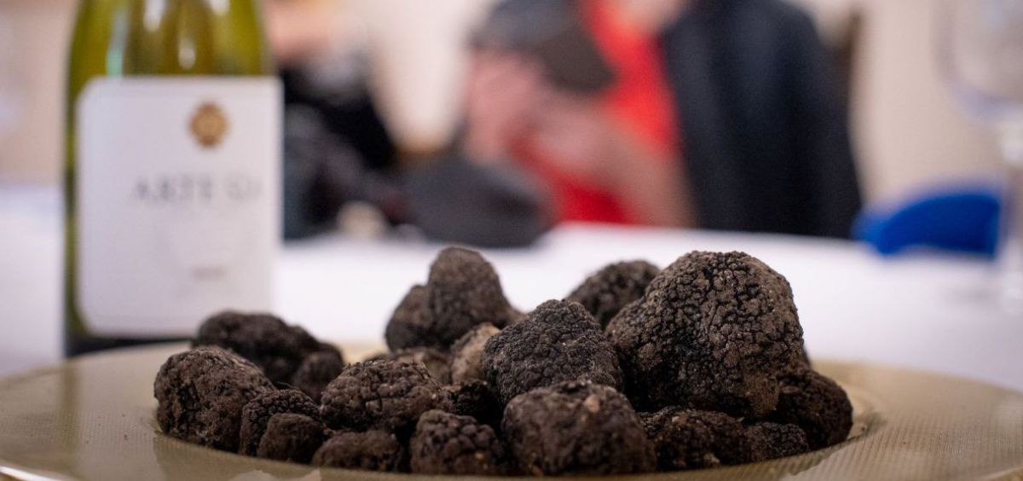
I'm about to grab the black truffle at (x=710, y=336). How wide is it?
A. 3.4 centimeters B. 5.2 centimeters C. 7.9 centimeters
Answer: B
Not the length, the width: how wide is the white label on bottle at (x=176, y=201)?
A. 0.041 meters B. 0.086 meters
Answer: B
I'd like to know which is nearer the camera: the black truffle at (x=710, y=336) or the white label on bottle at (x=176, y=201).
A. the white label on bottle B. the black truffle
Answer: B
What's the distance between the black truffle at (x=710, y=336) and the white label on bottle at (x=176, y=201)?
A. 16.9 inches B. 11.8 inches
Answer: B
